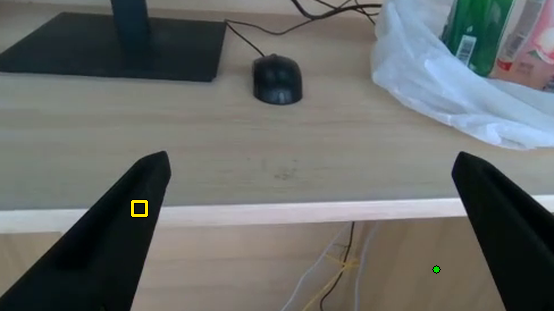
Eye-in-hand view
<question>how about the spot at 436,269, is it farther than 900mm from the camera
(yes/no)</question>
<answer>no</answer>
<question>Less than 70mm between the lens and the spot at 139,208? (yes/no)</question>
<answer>no</answer>
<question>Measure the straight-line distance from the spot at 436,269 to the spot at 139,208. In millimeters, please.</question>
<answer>644mm</answer>
